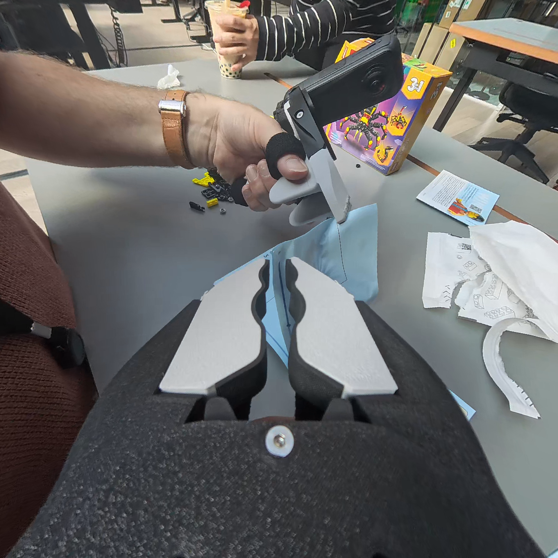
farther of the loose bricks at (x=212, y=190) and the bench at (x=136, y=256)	The loose bricks
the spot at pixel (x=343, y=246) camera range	0.184 meters
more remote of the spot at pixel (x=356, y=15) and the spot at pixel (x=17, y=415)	The spot at pixel (x=356, y=15)
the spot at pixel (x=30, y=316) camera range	0.171 meters
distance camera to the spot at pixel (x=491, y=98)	2.866 meters
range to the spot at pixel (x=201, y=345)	0.075 meters
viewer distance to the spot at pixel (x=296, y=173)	0.183 meters
